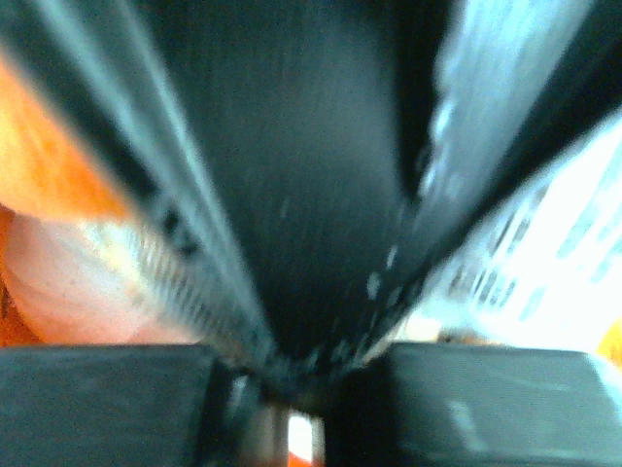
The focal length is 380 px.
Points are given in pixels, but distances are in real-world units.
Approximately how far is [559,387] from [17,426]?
4.5 centimetres

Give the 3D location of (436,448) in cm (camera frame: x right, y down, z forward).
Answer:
(1.0, 1.7, 3.0)

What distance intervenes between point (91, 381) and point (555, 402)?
39mm

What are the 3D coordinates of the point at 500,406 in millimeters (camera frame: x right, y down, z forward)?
(16, 14, 32)

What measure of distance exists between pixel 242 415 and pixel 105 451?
0.54 inches

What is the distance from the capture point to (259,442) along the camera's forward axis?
5.1cm

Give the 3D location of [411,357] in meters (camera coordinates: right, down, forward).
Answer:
(0.009, 0.011, 0.034)

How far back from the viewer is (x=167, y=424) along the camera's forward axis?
0.031 metres

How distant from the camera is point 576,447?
0.030 meters

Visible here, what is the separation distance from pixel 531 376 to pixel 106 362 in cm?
3.8

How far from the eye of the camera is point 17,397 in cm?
3.2

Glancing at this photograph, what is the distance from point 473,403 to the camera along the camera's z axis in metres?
0.032

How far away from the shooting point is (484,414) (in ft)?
0.103

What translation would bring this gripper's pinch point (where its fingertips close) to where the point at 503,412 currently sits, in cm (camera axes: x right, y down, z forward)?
(1.9, -0.4, -11.8)

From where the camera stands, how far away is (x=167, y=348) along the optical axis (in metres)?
0.034

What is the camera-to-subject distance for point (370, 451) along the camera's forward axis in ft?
0.115

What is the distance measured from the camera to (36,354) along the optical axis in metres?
0.034
